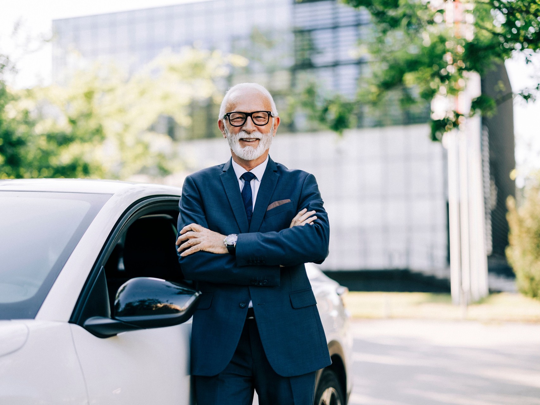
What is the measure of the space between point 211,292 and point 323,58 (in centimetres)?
2675

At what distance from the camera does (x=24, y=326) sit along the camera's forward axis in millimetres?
1690

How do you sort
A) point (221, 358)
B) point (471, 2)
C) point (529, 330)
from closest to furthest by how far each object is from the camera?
1. point (221, 358)
2. point (471, 2)
3. point (529, 330)

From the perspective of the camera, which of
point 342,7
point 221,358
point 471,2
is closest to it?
point 221,358

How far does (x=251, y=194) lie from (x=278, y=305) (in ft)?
1.77

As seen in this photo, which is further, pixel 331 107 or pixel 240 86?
pixel 331 107

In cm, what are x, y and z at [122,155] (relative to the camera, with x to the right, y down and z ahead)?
(-437, -139, 1667)

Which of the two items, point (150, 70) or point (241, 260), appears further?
point (150, 70)

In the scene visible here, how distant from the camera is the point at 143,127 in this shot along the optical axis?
56.3 feet

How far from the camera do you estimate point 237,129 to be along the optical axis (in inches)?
104

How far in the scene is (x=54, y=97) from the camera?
1396 cm

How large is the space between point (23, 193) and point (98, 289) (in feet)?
2.34

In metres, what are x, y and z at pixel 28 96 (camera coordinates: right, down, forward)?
(-4.50, -1.98, 10.51)

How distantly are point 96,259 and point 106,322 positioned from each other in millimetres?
263

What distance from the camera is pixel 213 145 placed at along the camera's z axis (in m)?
31.0

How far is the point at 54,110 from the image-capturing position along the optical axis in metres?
15.2

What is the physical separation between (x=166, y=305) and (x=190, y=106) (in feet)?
99.5

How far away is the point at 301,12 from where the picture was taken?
1139 inches

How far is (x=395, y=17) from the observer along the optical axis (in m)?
6.61

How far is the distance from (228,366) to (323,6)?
2771cm

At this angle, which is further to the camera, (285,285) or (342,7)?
(342,7)

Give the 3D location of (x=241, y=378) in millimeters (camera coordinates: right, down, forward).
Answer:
(-119, 729, 2332)

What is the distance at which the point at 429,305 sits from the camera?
1669cm
